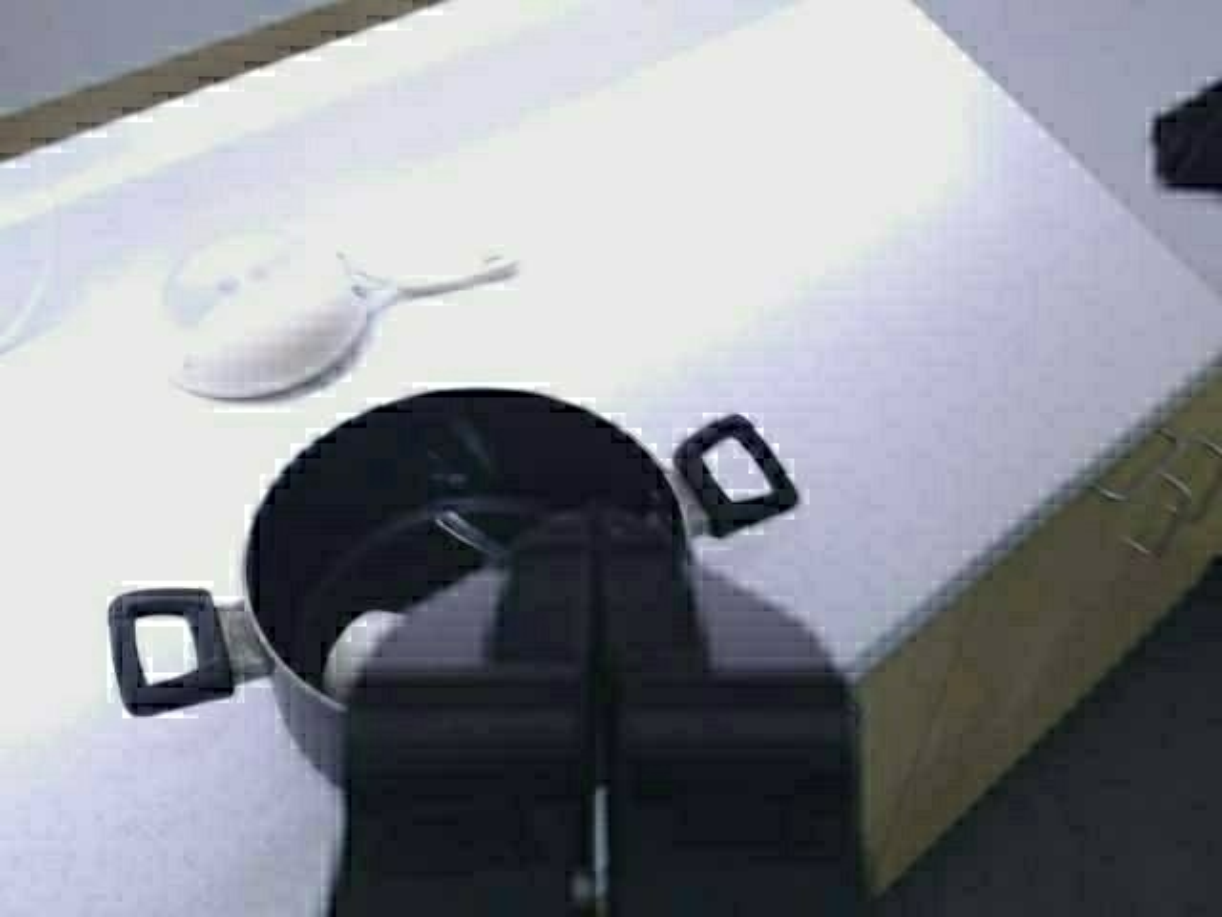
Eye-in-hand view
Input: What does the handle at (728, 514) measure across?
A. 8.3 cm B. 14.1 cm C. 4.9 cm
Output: C
